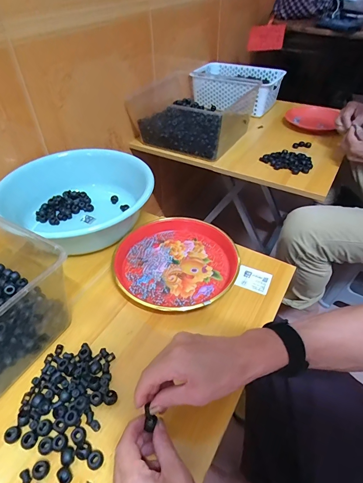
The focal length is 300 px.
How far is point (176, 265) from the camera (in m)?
0.54
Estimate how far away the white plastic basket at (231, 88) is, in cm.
113.0
